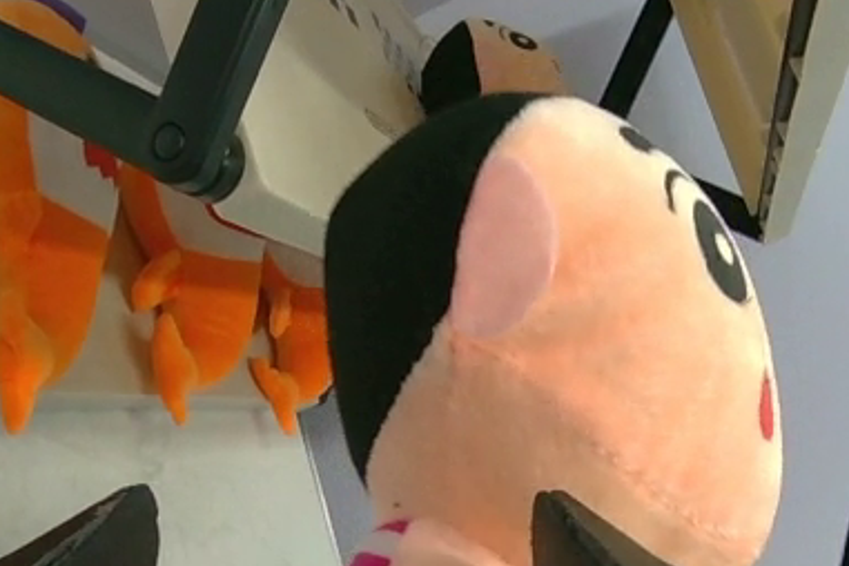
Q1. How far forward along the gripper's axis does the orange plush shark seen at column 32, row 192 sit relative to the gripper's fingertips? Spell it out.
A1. Twenty-six centimetres

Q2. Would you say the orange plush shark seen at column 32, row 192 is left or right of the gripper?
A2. Left

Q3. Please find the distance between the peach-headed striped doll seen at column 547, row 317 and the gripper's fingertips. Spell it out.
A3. Five centimetres

